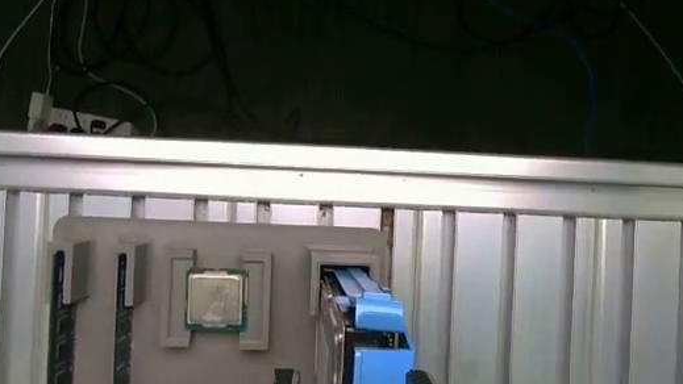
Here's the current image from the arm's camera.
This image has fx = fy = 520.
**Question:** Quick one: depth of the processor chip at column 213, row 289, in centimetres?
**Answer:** Maybe 31.1 centimetres.

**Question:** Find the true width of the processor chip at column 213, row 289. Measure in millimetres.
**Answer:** My estimate is 35 millimetres.

